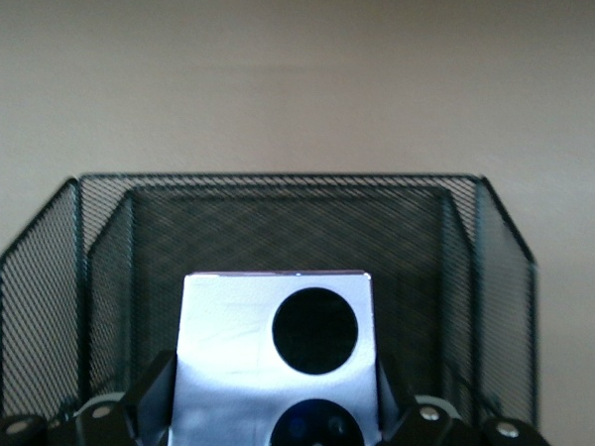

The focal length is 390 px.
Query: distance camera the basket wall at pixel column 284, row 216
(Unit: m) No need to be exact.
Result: 0.29 m
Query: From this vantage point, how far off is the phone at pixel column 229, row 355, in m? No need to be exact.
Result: 0.14 m
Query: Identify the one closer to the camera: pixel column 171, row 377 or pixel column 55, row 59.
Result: pixel column 171, row 377
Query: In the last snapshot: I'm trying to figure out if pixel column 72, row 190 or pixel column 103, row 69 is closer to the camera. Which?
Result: pixel column 72, row 190
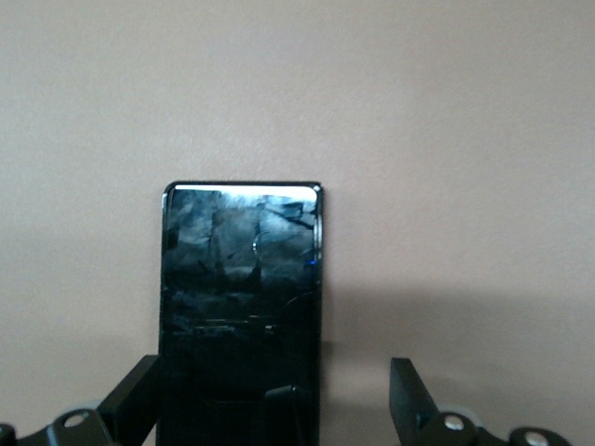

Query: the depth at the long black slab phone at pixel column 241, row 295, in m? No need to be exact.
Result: 0.17 m
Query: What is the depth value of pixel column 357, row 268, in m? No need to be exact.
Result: 0.18 m
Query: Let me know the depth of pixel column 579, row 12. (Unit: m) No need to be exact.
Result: 0.17 m
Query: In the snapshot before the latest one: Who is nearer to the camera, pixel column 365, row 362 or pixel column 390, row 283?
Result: pixel column 365, row 362
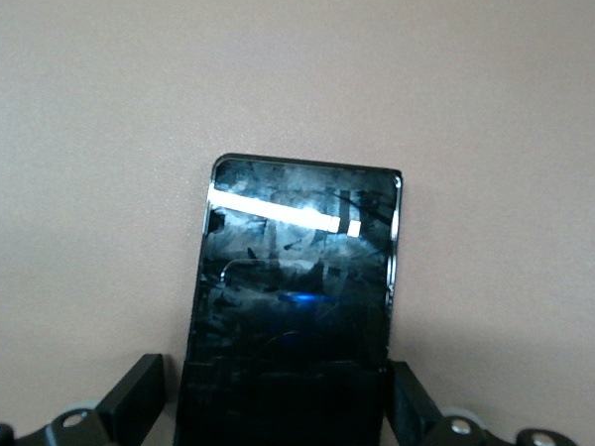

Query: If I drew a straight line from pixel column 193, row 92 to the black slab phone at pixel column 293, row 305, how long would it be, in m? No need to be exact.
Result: 0.10 m
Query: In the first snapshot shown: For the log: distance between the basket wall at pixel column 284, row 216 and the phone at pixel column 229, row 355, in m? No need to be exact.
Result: 0.16 m
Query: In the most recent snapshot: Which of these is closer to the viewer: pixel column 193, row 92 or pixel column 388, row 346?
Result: pixel column 388, row 346
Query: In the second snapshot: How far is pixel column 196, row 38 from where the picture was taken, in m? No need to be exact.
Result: 0.19 m
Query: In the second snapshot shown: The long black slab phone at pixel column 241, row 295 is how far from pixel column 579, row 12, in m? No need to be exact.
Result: 0.20 m
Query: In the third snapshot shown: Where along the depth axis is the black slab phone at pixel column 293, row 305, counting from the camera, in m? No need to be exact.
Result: 0.14 m
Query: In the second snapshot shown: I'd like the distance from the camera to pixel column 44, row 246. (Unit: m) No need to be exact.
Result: 0.19 m
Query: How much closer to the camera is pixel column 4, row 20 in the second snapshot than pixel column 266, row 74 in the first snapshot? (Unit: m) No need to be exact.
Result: 0.11 m
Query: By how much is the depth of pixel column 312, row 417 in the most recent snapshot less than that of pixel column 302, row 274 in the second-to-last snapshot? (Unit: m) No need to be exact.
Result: 0.04 m
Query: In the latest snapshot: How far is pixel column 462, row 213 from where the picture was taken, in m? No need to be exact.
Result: 0.15 m
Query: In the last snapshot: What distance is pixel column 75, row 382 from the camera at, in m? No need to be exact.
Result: 0.15 m
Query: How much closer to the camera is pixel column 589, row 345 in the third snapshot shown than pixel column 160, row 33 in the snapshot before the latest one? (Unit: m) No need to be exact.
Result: 0.04 m
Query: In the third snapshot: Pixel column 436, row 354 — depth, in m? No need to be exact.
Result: 0.15 m
